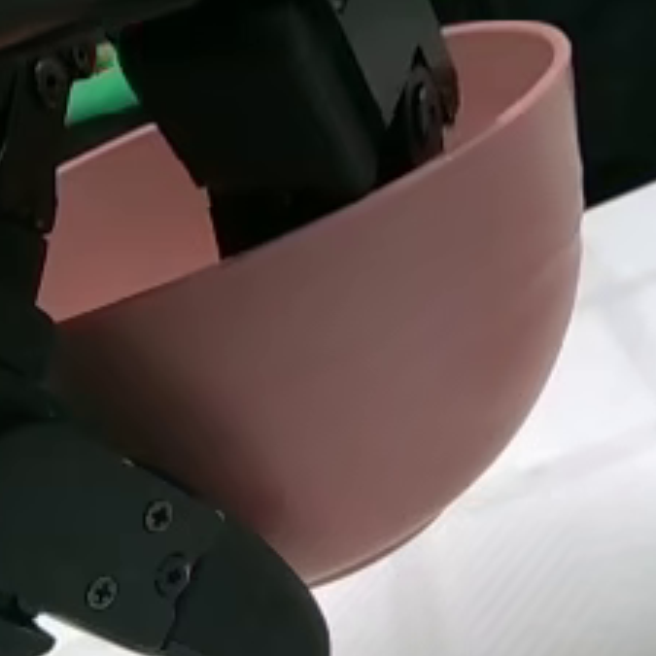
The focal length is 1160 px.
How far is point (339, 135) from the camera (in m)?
0.126
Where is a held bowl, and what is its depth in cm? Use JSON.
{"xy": [357, 328], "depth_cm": 12.6}
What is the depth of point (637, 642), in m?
0.249
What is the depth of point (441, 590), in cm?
29.4
